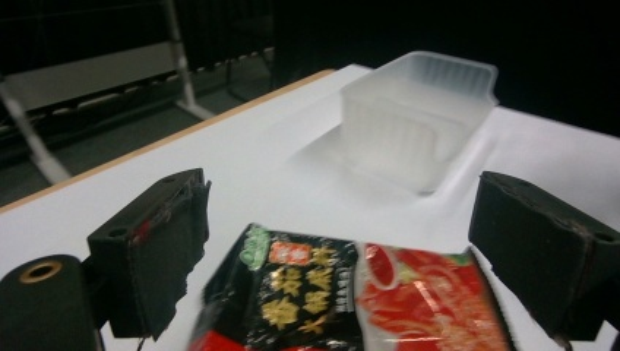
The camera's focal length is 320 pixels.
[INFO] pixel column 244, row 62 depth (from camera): 269.8 centimetres.
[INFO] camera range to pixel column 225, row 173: 39.3 centimetres.
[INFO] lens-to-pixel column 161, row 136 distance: 170.2 centimetres.
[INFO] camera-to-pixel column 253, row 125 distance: 49.1 centimetres.
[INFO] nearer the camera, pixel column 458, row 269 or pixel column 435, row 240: Pixel column 458, row 269.
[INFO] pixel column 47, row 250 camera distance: 29.2 centimetres.
